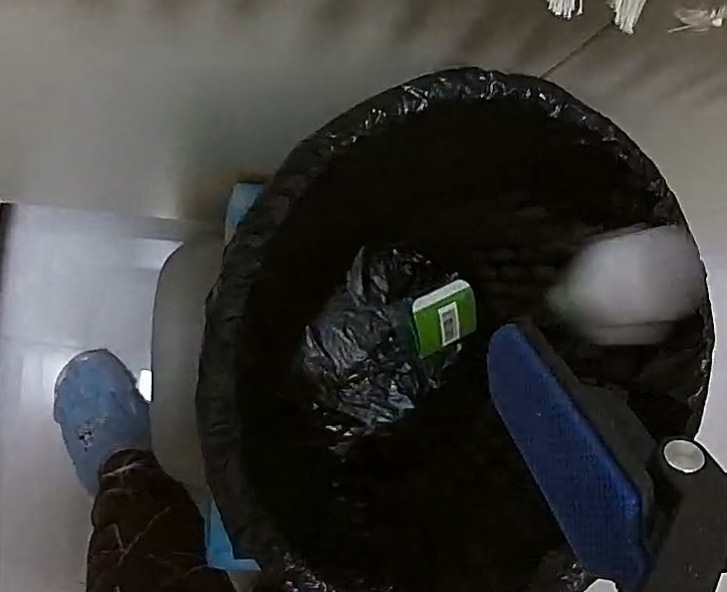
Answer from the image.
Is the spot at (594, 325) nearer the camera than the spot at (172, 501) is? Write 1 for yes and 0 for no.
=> 1
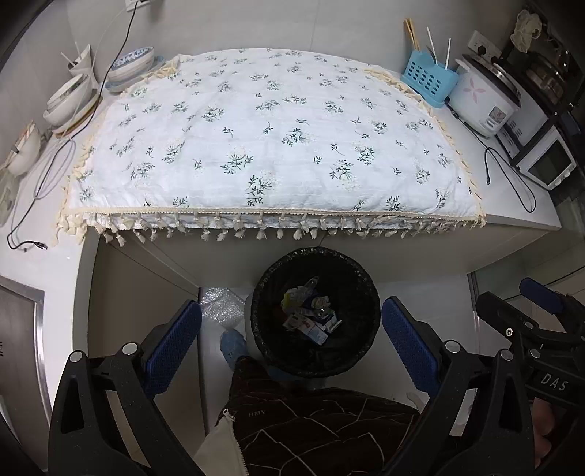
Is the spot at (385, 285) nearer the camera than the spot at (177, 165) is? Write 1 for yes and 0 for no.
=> 0
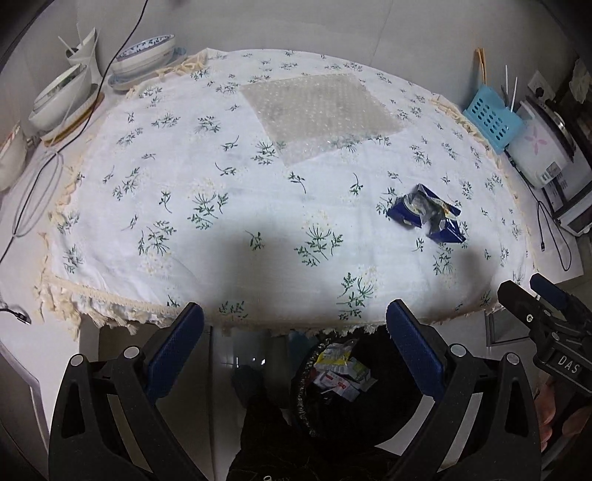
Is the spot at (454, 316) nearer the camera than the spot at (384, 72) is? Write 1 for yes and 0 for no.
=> 1
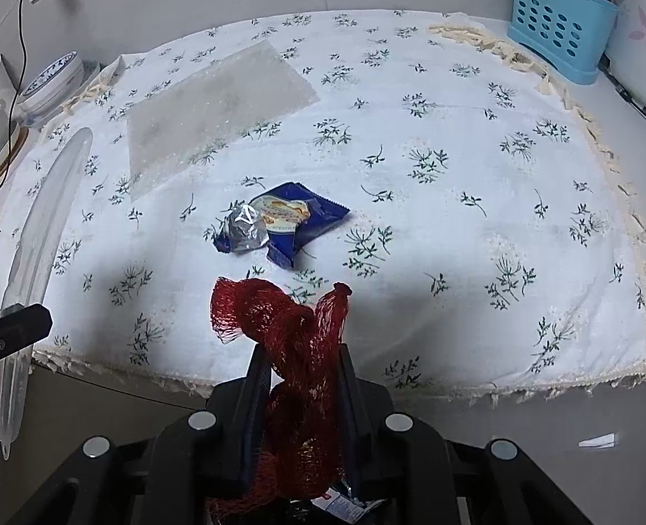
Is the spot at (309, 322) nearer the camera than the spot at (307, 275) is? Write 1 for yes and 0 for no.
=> 1
